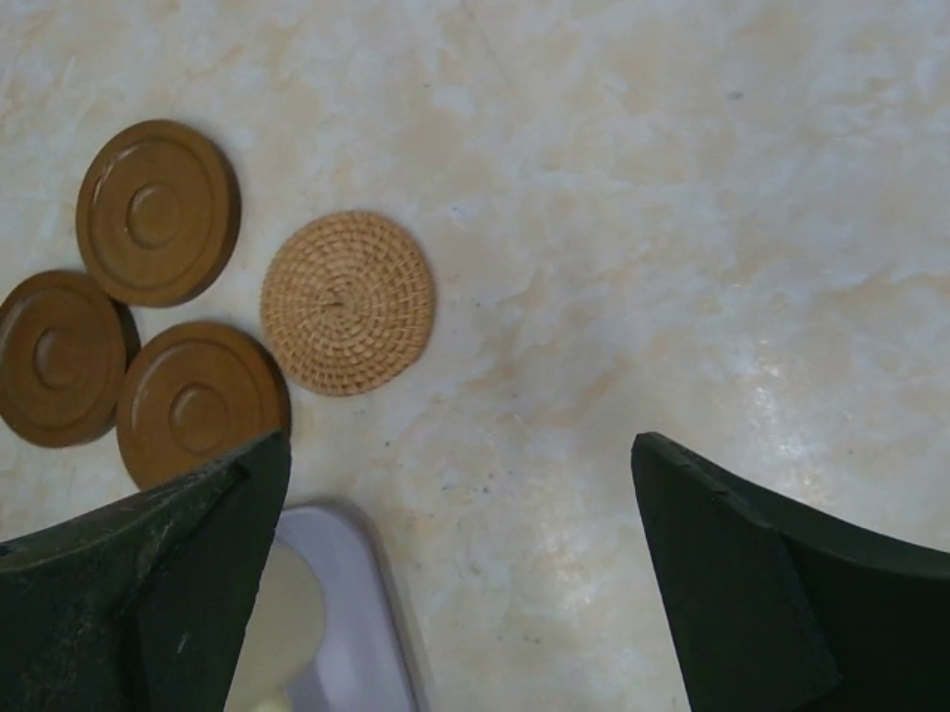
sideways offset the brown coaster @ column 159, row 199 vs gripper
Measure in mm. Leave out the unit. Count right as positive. -179
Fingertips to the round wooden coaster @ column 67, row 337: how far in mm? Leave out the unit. 318
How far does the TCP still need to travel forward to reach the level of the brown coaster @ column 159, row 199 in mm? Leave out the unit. 208
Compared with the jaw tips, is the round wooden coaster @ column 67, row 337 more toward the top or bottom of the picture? top
